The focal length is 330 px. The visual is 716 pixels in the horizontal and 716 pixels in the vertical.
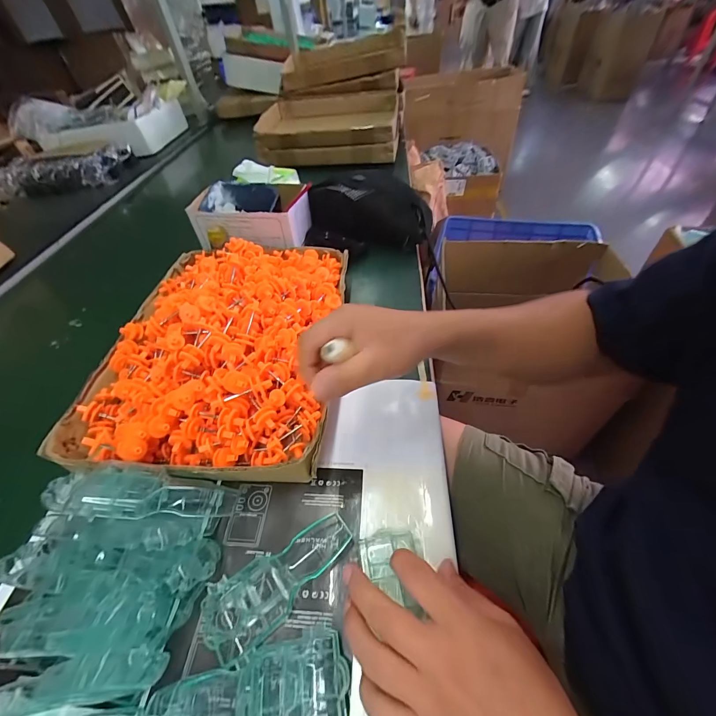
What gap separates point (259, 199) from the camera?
610 millimetres

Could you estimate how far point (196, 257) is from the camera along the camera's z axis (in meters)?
0.53

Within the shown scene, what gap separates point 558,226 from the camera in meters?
1.36

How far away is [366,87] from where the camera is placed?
93.4 cm

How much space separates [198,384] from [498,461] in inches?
15.33

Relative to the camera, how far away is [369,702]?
207 mm

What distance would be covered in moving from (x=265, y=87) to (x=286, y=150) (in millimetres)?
690

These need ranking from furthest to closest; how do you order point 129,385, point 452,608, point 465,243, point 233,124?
point 233,124 → point 465,243 → point 129,385 → point 452,608

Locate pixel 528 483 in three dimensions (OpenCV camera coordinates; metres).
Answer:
(0.221, 0.162, 0.422)

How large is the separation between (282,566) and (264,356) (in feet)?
0.68

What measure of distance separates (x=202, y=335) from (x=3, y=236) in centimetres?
130.5

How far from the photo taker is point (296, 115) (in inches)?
38.53

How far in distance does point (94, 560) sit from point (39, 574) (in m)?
0.04

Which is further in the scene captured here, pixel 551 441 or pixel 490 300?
pixel 490 300

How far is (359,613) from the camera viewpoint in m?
0.23

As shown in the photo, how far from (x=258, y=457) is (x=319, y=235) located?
453 mm

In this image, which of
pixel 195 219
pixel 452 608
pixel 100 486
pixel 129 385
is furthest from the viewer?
pixel 195 219

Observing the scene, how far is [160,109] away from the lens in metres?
1.04

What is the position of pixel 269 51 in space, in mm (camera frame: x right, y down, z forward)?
(-316, -1094, 1164)

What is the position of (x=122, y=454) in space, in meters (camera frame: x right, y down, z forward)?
(-0.218, 0.089, 0.302)

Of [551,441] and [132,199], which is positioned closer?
[551,441]

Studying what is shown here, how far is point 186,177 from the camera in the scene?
45.47 inches

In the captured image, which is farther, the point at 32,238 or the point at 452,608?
the point at 32,238
